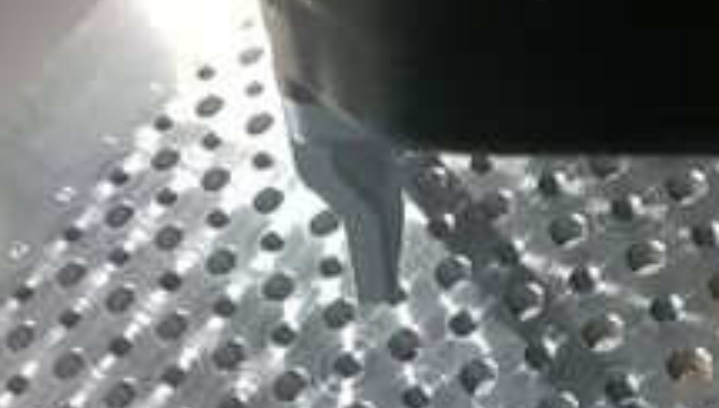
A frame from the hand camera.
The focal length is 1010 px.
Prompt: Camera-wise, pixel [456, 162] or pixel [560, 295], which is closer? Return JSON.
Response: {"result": "pixel [560, 295]"}

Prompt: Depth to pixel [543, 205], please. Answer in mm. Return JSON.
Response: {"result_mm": 233}

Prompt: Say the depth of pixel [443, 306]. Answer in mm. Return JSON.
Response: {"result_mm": 229}

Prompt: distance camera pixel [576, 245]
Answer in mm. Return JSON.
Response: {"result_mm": 223}

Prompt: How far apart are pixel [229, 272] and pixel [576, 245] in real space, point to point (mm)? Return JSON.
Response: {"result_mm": 89}

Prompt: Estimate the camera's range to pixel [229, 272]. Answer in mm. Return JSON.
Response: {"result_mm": 260}

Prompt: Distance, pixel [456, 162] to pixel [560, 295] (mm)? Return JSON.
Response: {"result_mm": 49}

